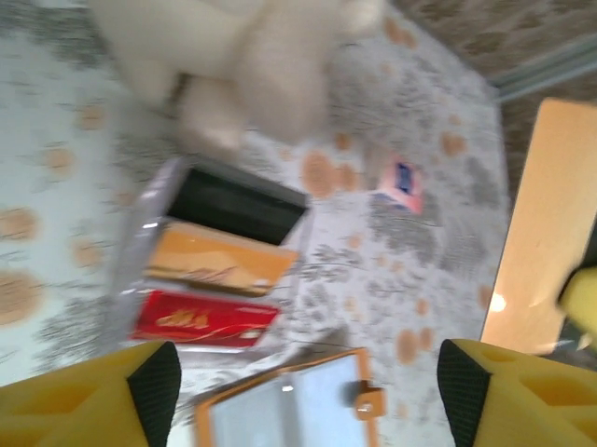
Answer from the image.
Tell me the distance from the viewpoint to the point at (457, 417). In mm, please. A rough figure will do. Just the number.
83
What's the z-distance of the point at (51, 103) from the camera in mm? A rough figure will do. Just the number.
216
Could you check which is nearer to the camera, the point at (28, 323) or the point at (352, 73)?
point at (28, 323)
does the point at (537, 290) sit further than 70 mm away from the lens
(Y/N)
Y.
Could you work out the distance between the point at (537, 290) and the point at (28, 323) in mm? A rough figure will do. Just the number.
242
